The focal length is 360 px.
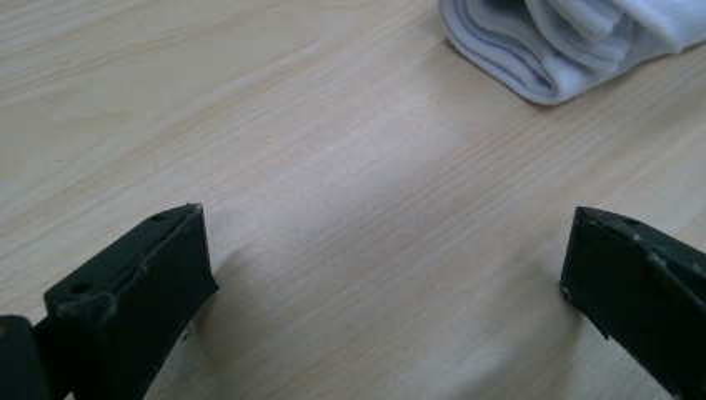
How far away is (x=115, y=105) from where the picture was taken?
125 mm

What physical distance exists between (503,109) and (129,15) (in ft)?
0.496

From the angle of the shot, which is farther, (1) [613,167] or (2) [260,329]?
(1) [613,167]

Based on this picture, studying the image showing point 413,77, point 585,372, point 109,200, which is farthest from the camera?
point 413,77

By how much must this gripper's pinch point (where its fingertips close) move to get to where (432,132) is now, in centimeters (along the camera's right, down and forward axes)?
(1.6, -3.0, 0.6)

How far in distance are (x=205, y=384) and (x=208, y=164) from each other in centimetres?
6.3

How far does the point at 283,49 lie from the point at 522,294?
116 millimetres

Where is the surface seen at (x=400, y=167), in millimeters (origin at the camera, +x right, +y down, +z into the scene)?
(15, -10, 113)

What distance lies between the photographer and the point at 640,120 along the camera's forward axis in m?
0.120

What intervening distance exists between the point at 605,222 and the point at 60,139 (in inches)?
6.20

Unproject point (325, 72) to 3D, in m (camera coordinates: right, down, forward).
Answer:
(-0.010, -0.046, 0.131)

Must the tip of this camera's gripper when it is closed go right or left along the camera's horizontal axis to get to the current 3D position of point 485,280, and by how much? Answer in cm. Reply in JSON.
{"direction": "right", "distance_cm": 2.6}

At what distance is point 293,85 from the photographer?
5.06 inches

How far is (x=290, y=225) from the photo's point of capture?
4.13 inches

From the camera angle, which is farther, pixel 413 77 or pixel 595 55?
pixel 413 77

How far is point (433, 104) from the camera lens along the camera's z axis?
124mm

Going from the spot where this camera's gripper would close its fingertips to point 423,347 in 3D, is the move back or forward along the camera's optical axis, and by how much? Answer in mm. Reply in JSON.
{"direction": "back", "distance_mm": 23}

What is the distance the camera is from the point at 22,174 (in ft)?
0.371

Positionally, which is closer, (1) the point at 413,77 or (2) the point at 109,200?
(2) the point at 109,200

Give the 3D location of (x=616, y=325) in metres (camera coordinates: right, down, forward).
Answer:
(0.052, 0.025, 0.071)

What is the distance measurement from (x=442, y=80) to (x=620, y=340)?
0.094 metres

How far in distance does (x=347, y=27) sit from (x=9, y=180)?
0.126m

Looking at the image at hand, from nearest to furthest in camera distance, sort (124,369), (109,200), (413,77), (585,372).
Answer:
(124,369), (585,372), (109,200), (413,77)

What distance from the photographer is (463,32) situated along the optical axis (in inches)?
5.01

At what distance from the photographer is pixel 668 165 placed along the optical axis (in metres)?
0.112

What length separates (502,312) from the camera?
3.70 inches

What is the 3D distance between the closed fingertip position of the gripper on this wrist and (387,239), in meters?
0.011
